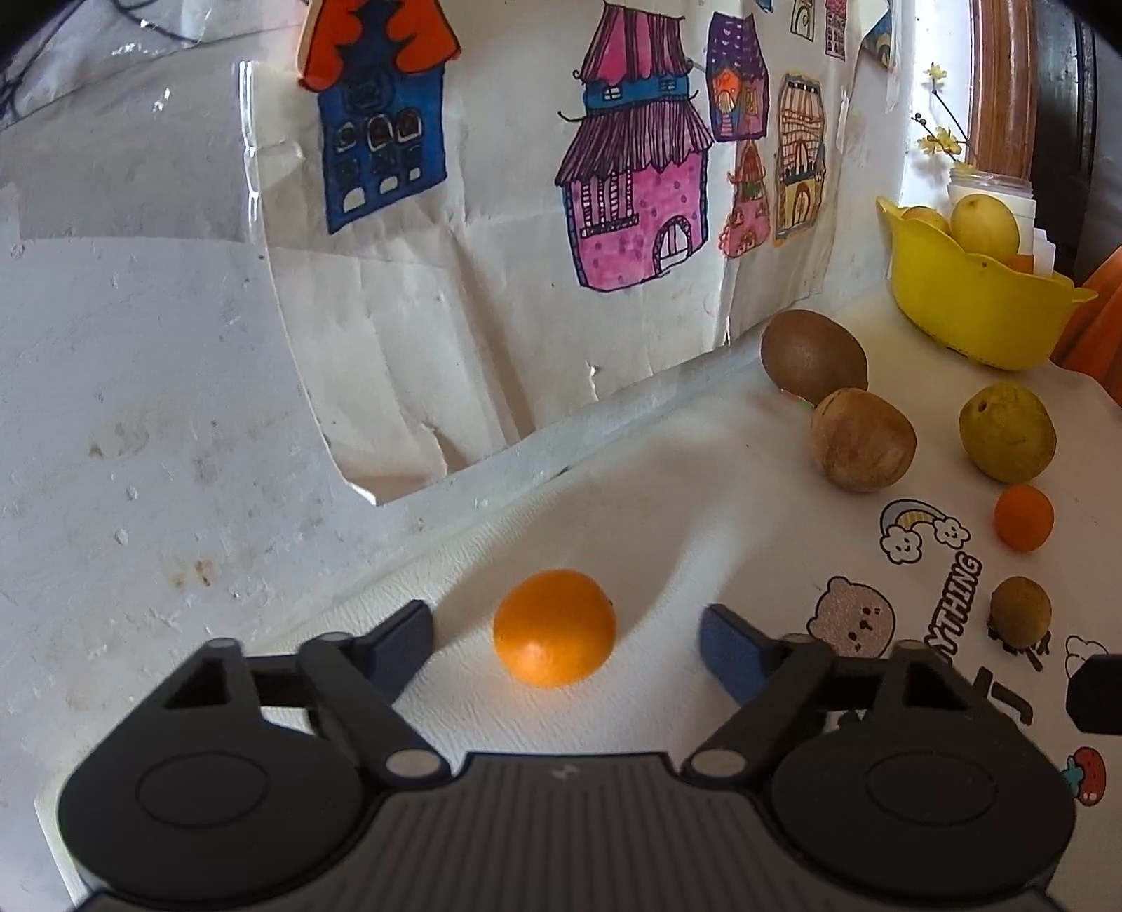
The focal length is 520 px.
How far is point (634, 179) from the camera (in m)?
0.166
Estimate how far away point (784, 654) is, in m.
0.101
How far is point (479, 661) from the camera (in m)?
0.153
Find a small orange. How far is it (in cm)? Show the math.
Pixel: (553, 626)
Edge pixels: (504, 666), (604, 593)
Span in the image = sqrt((604 - 504)**2 + (666 - 593)**2) = 124 px
Actual span ~ 3.5 cm
Depth = focal length * actual span / span in the image = 520 * 3.5 / 124 = 14.7 cm
